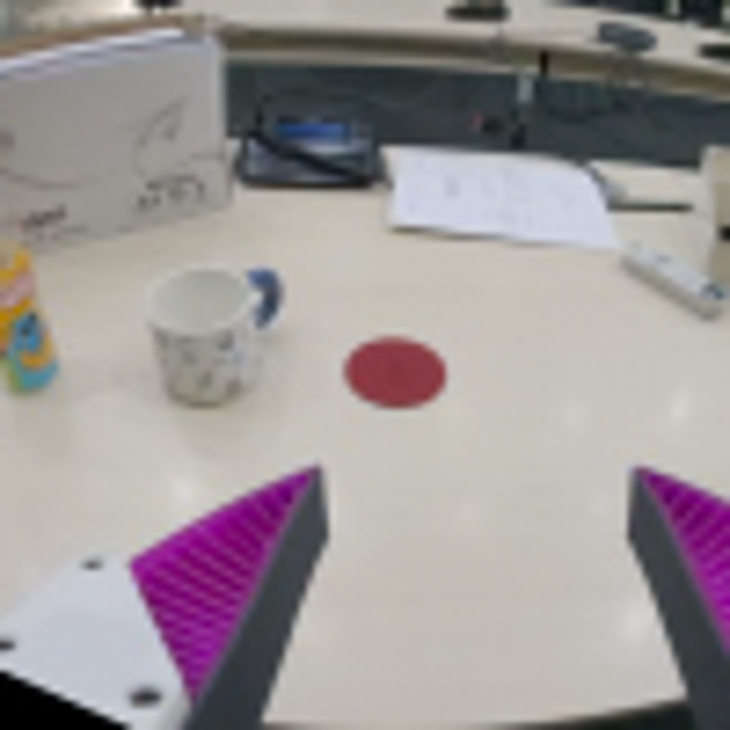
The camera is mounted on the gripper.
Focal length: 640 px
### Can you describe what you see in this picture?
My open gripper with purple ribbed fingers is over a pale table holding a patterned mug with a blue handle, a flat red disc, a colourful container, a white box and some paper.

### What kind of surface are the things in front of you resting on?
A pale, cream-coloured tabletop.

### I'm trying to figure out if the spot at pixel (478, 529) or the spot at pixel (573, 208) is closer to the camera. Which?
In the depth comparison of the spot at pixel (478, 529) and the spot at pixel (573, 208), the closer one is the spot at pixel (478, 529).

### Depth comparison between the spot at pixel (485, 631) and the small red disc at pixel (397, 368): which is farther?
Of the spot at pixel (485, 631) and the small red disc at pixel (397, 368), the one sitting further away is the small red disc at pixel (397, 368).

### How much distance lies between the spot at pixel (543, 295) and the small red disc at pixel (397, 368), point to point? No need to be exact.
The distance from the spot at pixel (543, 295) to the small red disc at pixel (397, 368) is 20 cm.

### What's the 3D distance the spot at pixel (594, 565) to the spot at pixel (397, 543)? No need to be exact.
Between the spot at pixel (594, 565) and the spot at pixel (397, 543), the distance is 14 cm.

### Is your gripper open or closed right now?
It is open.

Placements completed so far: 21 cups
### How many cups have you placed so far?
21 cups.

